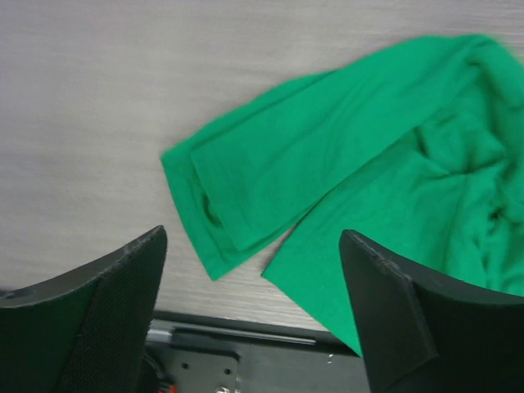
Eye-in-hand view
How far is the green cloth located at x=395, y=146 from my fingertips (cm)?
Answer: 17.8 cm
